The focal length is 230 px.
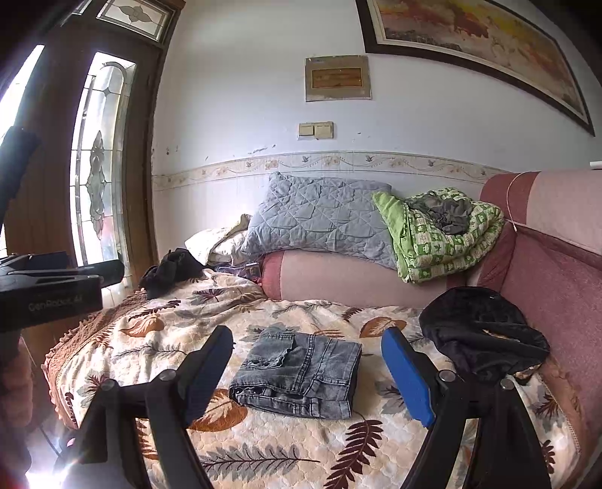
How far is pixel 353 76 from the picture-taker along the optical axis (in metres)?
0.850

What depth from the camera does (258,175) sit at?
1102 mm

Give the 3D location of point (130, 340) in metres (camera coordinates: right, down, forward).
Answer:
(-0.507, 0.218, 0.502)

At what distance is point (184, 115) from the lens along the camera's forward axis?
109.1cm

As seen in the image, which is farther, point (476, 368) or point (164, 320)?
point (164, 320)

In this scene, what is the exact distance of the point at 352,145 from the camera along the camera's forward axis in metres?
0.963

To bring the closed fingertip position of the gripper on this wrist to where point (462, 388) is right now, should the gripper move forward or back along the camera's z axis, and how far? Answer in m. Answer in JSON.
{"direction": "back", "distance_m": 0.062}

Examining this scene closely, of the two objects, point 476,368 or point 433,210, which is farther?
point 433,210

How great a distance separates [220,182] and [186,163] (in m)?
0.311

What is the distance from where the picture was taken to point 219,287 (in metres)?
0.885

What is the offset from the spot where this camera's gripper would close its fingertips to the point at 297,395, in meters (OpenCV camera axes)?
(-0.015, 0.187, 0.224)

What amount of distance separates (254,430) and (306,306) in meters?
0.518

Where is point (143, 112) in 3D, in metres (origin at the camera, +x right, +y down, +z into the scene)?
(-1.026, -0.971, 0.947)

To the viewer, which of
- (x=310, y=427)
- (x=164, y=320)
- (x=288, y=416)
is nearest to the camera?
(x=310, y=427)

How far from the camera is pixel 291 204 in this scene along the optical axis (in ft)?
2.962

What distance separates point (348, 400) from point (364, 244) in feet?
1.782

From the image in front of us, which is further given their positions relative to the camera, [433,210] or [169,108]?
[169,108]

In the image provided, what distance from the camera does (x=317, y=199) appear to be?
0.899 meters

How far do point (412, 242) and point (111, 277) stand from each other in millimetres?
730

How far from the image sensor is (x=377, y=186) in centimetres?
90.1

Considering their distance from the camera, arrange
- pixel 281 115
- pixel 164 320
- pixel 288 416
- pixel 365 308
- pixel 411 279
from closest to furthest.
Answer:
pixel 288 416 < pixel 164 320 < pixel 411 279 < pixel 365 308 < pixel 281 115

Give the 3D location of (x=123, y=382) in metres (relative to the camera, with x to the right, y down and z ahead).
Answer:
(-0.407, 0.263, 0.348)

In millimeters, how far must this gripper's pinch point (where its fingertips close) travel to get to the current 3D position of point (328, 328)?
548

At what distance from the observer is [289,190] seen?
94.9cm

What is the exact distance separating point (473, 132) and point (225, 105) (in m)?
1.343

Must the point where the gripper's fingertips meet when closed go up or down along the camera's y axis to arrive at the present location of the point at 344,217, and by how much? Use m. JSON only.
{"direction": "up", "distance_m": 0.210}

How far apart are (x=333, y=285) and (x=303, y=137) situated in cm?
72.4
